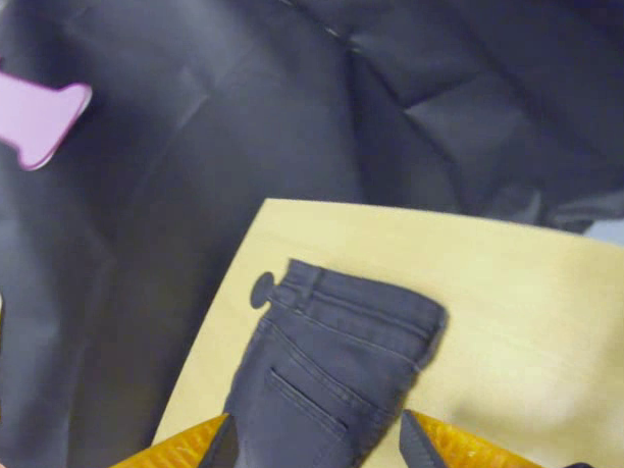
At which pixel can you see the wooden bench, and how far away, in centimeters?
[558, 339], 13.5 centimeters

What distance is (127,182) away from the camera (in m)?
0.429

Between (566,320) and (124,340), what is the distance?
565mm

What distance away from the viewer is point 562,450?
9.4cm

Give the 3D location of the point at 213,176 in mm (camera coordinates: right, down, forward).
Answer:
(-159, -110, 514)

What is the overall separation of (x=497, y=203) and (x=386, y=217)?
67.4 cm

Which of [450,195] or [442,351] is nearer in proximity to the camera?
[442,351]

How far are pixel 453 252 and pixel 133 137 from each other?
18.04 inches

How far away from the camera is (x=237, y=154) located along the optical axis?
52.8cm

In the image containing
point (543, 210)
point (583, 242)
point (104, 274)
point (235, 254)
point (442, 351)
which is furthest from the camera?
point (543, 210)

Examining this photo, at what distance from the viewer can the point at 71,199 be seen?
37.3cm

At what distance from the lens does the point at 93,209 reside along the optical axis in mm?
398

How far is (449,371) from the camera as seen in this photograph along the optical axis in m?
0.177

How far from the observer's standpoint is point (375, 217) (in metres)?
0.319

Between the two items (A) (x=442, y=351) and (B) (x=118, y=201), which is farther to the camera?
(B) (x=118, y=201)

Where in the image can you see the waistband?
[364,303]

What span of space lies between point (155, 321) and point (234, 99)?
1.442 feet

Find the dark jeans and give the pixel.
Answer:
[313,400]

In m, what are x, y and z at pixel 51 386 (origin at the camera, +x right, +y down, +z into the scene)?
(-0.449, 0.265, 0.361)

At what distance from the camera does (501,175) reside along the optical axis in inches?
29.17
